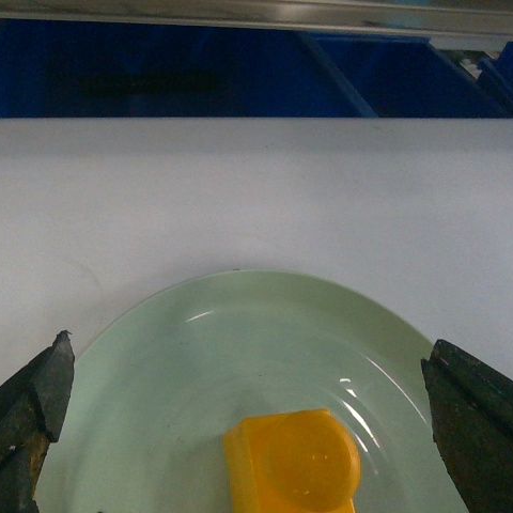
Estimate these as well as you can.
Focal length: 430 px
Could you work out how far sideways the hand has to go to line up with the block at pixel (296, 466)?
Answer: Right 1.5 cm.
